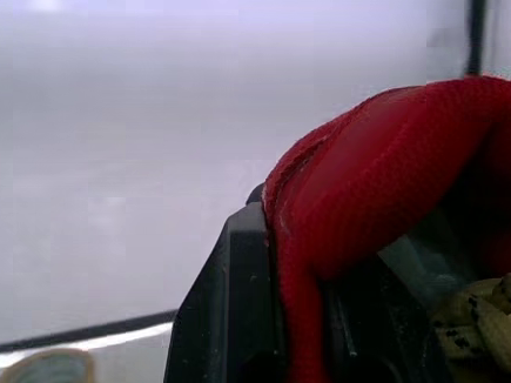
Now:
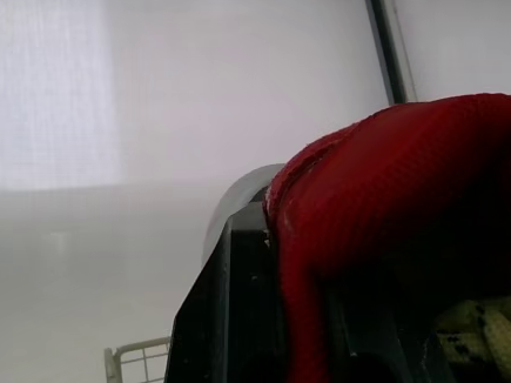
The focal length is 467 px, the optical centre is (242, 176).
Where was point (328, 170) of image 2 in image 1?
on the gripper
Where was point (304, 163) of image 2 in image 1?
on the gripper
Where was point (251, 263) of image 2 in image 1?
on the gripper
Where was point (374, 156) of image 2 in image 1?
on the gripper
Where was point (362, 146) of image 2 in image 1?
on the gripper
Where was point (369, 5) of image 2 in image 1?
out of view
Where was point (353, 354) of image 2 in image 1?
on the gripper
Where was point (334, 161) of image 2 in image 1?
on the gripper
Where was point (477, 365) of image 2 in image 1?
on the gripper
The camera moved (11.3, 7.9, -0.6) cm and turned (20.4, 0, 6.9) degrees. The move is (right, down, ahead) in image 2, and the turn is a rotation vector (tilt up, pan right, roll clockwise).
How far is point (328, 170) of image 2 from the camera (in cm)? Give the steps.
In image 1: it moves with the camera, so can't triangulate
Depth: about 7.2 cm
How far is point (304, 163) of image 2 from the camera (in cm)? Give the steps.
In image 1: it moves with the camera, so can't triangulate
Depth: about 8.2 cm
